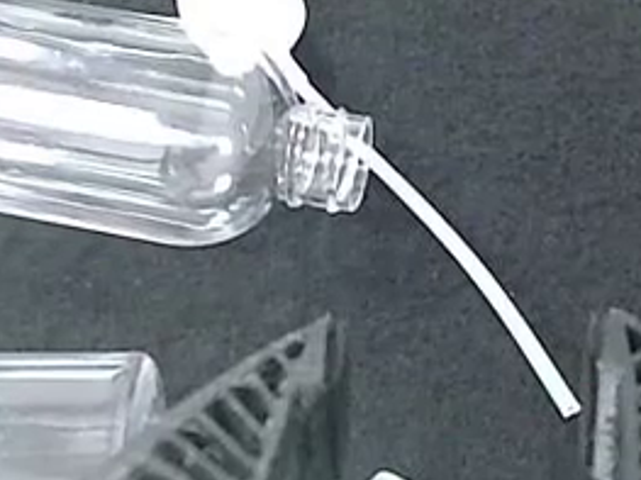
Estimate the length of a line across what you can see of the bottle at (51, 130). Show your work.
Actual size: about 4.1 cm
Opposite edges: (35, 217), (75, 6)
Size in pixels = sqrt((75 - 35)^2 + (217 - 6)^2) = 215 px
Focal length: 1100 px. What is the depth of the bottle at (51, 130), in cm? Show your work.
Distance = focal length * actual size / size in pixels = 1100 * 4.1 / 215 = 21.0 cm
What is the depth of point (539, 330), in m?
0.21
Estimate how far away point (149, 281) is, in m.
0.21
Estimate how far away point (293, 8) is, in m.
0.24
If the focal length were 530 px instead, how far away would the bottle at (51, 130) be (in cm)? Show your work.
Distance = focal length * actual size / size in pixels = 530 * 4.1 / 215 = 10.1 cm
